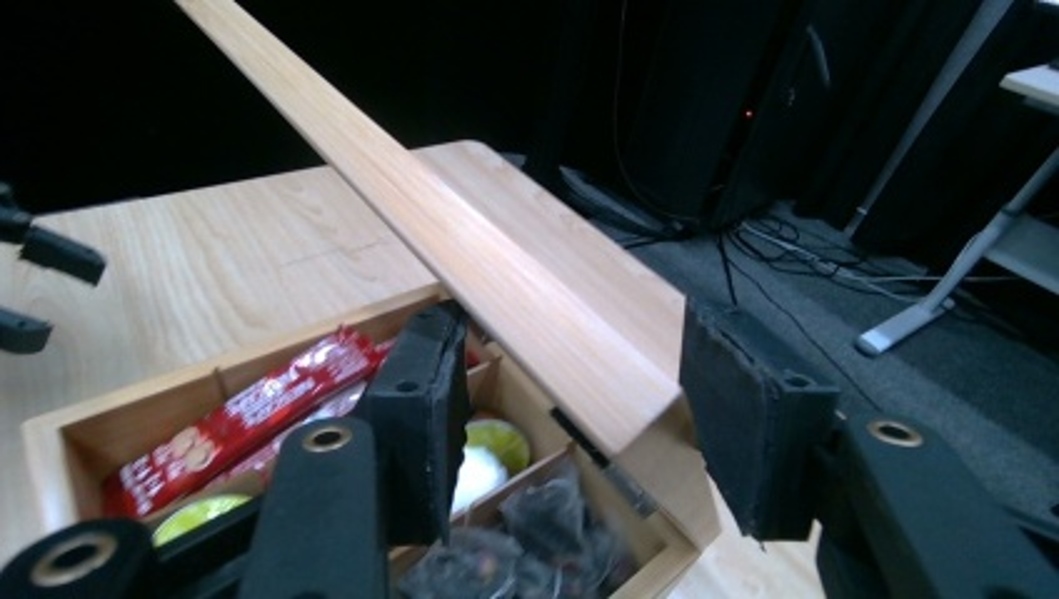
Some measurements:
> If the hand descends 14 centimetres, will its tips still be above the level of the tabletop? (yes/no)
yes
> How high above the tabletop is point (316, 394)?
7.4 centimetres
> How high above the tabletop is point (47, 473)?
7.2 centimetres
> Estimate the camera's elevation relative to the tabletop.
31.1 centimetres
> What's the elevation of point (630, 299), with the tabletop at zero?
0.0 centimetres
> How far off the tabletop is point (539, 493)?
7.3 centimetres
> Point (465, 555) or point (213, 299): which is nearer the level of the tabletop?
point (213, 299)
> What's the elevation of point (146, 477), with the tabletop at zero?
3.9 centimetres
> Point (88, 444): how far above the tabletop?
5.5 centimetres
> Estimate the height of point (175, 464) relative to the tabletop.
4.8 centimetres
